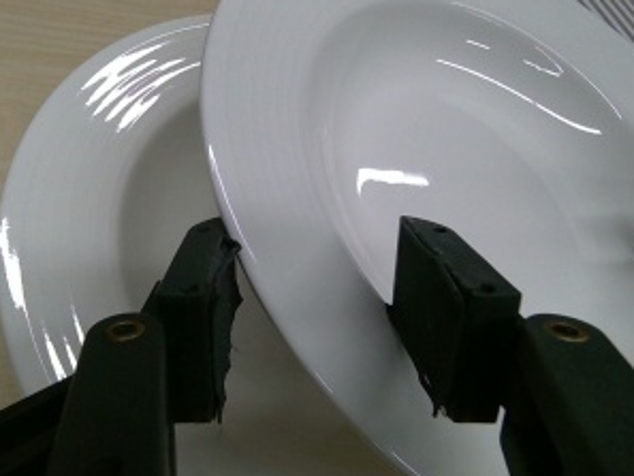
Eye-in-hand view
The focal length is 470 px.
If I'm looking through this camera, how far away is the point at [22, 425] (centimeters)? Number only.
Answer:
6.1
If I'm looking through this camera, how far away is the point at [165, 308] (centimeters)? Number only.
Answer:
7.0
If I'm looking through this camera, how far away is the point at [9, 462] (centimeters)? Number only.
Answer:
5.8
